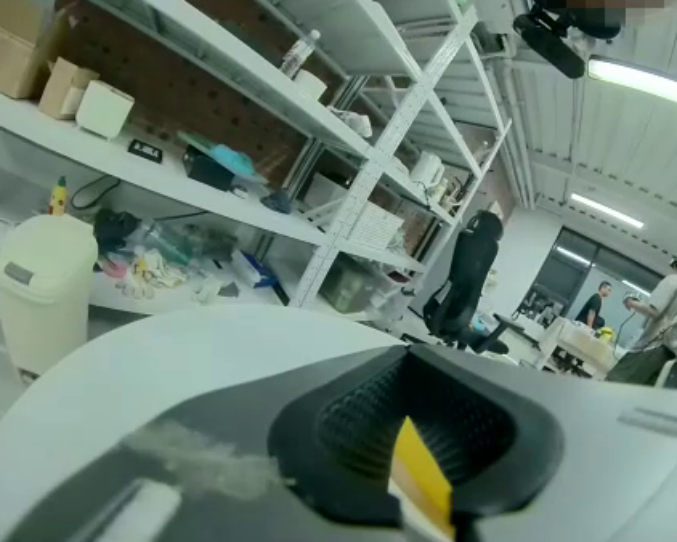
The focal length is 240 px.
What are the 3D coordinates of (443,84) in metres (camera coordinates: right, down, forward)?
(0.682, -1.303, 1.257)

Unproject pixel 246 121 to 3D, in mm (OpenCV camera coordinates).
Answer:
(-524, -755, 1131)

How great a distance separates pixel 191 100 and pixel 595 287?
6205mm

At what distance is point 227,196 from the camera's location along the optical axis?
2.572 ft

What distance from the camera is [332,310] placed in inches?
54.34

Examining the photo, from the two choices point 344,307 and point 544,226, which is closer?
point 344,307

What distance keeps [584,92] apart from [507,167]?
1874 millimetres

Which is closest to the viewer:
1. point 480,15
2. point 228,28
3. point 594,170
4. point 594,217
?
point 228,28

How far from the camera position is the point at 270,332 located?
26.0cm

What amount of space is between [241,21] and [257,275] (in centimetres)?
122.5

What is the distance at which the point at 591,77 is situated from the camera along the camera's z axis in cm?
73.3

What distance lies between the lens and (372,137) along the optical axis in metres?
1.37

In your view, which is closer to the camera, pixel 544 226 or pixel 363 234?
pixel 363 234

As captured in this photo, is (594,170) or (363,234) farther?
(594,170)

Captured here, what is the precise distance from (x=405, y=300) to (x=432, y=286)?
836 mm

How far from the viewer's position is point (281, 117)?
1165 millimetres

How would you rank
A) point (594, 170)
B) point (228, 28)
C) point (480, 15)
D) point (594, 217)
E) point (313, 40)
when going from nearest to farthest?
point (228, 28), point (313, 40), point (480, 15), point (594, 170), point (594, 217)

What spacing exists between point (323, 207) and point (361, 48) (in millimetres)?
752

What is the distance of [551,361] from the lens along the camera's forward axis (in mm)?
3077

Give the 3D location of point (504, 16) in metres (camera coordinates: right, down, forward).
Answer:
(1.055, -1.754, 0.832)

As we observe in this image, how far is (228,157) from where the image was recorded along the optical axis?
744mm

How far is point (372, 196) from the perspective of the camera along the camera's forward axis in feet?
6.09

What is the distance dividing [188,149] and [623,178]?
167.94 inches
